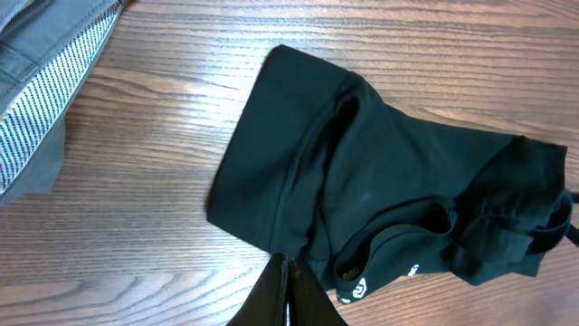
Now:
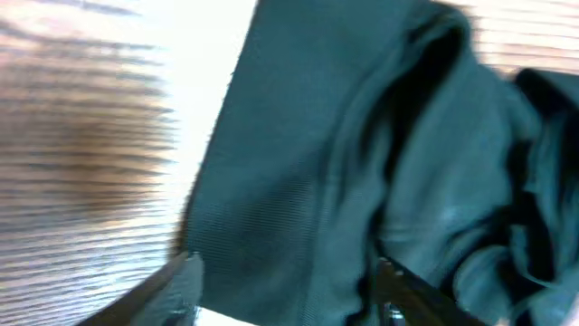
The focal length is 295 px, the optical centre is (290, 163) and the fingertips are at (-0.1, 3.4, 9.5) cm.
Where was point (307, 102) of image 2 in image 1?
[284, 127]
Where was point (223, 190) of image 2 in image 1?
[234, 169]
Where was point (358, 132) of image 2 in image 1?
[311, 145]
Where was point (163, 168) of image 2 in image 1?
[206, 155]
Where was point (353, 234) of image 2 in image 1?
[306, 201]
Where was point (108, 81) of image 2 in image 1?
[184, 112]
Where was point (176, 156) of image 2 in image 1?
[213, 149]
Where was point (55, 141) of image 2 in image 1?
[160, 139]
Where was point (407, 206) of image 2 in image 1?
[334, 187]
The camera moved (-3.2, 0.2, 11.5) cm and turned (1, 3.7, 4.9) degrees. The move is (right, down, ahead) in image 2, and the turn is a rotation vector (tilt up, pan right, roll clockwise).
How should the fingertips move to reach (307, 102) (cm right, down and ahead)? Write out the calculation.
Same point in image 1: (284, 127)
Lens distortion: small
With the camera's turn undone = (284, 127) rotated by (-1, -3.7, -4.9) degrees = (262, 134)
Disparity in x = 262 - 307 = -45 px
Pixels from centre = 262 - 290 = -28 px
Depth = (focal length * move right - pixels from centre * move ahead) / disparity = (295 * (-3.2) - (-28) * 11.5) / (-45) = (-944 - (-322)) / (-45) = -622 / (-45) = 13.8 cm
Right of the camera = (x - centre x) * depth / focal length = (307 - 290) * 13.8 / 295 = 0.8 cm
Down from the camera = (y - centre y) * depth / focal length = (102 - 163) * 13.8 / 295 = -2.9 cm
Offset = (right, down, depth) - fingertips = (0.8, -2.9, 13.8) - (-0.1, 3.4, 9.5) = (0.9, -6.3, 4.3) cm
Between the fingers? no
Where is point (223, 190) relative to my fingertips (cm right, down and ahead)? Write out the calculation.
Same point in image 1: (234, 169)
Lens distortion: small
With the camera's turn undone = (234, 169) rotated by (-1, -3.7, -4.9) degrees = (215, 180)
Disparity in y = 180 - 190 = -10 px
Pixels from centre = 180 - 163 = 17 px
Depth = (focal length * move down - pixels from centre * move ahead) / disparity = (295 * 0.2 - 17 * 11.5) / (-10) = (59 - 195.5) / (-10) = -136.5 / (-10) = 13.7 cm
Right of the camera = (x - centre x) * depth / focal length = (223 - 290) * 13.7 / 295 = -3.1 cm
Down from the camera = (y - centre y) * depth / focal length = (190 - 163) * 13.7 / 295 = 1.3 cm
Offset = (right, down, depth) - fingertips = (-3.1, 1.3, 13.7) - (-0.1, 3.4, 9.5) = (-3.0, -2.1, 4.2) cm
Between the fingers? no
